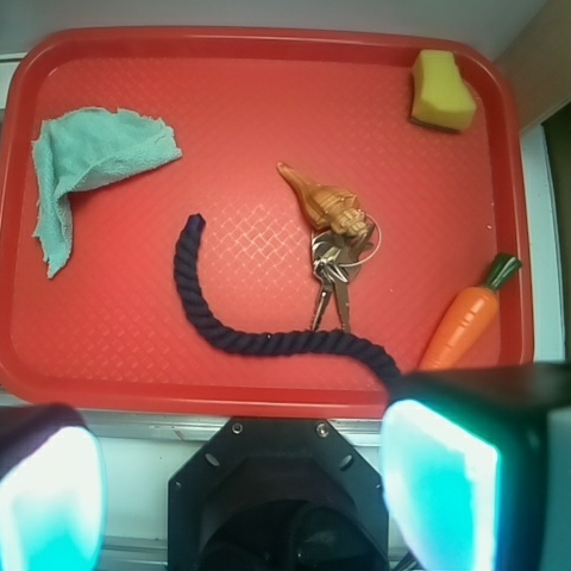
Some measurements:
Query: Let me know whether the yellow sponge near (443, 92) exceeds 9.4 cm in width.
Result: Nope.
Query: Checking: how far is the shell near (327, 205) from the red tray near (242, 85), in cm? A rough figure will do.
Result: 13 cm.
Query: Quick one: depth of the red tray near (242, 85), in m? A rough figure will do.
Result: 0.31 m.
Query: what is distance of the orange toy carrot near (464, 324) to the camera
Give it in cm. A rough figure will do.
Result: 28 cm.
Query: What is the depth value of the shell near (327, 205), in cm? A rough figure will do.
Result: 27 cm.
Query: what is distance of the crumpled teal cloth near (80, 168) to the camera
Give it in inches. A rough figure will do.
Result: 12 in.
